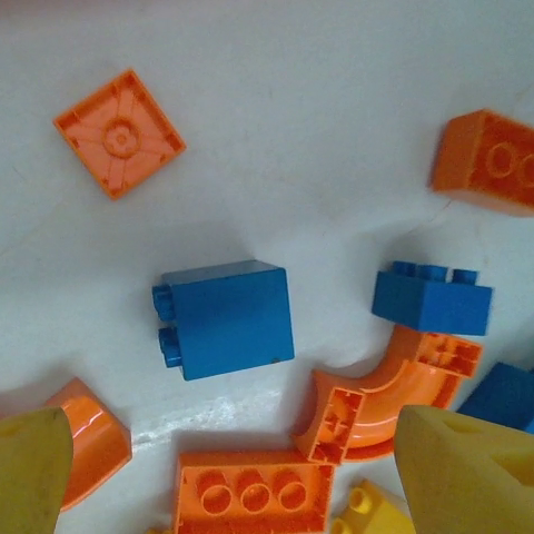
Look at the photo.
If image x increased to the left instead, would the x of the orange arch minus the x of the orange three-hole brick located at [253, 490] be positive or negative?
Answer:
negative
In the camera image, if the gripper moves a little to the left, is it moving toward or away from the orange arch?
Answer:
away from
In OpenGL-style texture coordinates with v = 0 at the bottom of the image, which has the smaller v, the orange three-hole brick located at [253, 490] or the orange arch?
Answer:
the orange three-hole brick
